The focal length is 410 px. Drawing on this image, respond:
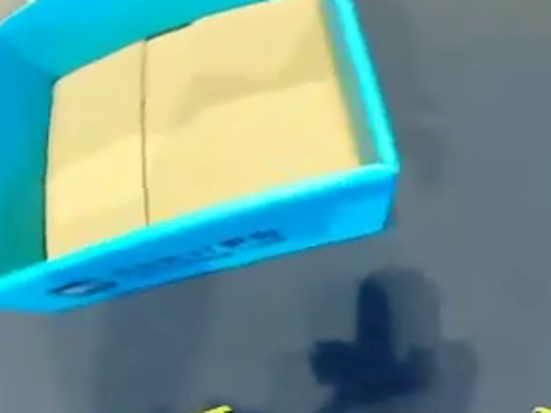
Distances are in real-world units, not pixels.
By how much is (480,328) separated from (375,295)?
0.317 feet

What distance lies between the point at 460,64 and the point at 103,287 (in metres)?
0.401

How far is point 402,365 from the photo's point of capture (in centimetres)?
31.4

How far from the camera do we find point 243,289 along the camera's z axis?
361 mm

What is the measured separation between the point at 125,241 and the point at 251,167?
17.1 cm

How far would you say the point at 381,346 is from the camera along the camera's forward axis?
1.057ft

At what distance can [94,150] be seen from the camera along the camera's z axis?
433 mm

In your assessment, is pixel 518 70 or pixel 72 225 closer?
pixel 518 70

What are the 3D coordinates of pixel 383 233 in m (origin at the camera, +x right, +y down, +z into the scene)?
(0.093, 0.023, 0.347)

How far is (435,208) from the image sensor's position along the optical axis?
342 millimetres

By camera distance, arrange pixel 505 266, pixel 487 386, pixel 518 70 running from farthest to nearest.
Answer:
pixel 518 70
pixel 505 266
pixel 487 386

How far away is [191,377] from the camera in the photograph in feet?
1.152

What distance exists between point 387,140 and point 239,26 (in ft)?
0.963

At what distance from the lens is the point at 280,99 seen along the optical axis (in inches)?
15.69

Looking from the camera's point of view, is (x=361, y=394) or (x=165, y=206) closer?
(x=361, y=394)

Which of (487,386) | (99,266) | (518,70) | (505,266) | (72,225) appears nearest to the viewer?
(99,266)

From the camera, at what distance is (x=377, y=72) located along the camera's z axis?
0.390 meters

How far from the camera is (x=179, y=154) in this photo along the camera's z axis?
406 mm

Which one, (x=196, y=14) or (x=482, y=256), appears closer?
(x=482, y=256)

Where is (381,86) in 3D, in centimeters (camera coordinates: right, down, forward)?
(9.9, -12.1, 38.5)

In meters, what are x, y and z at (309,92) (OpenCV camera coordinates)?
(0.029, -0.113, 0.395)

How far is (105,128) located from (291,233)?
27.5 cm

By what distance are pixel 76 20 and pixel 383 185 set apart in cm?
39.5
